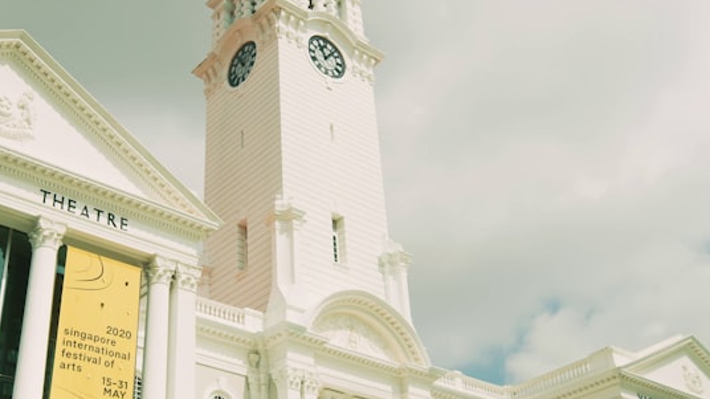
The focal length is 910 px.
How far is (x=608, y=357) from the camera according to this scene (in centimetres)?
3317

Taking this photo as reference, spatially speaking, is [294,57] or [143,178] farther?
[294,57]

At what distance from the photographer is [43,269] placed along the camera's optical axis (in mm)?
20848

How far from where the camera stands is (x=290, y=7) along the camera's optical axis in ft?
119

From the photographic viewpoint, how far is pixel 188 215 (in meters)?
23.9

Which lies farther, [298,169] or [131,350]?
[298,169]

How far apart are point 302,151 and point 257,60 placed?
4.84 meters

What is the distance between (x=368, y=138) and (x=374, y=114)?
63.8 inches

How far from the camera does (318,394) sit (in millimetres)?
27954

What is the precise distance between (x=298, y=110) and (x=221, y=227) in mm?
5237

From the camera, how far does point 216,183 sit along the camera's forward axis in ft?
117

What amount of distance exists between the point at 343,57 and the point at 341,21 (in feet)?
4.88

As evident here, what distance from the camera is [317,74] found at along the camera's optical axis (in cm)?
3638

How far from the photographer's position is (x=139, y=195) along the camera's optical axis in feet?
76.2

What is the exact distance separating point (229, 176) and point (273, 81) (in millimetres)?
3984

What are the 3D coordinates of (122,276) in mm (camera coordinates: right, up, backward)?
(-5655, -1878, -22286)

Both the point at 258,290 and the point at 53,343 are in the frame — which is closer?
the point at 53,343

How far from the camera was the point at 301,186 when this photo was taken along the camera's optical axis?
32.8m

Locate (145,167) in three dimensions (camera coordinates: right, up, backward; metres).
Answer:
(-5.41, 0.81, -23.74)

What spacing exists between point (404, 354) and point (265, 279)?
5.38 m

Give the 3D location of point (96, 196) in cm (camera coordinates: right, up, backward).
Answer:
(-635, 5, -2257)
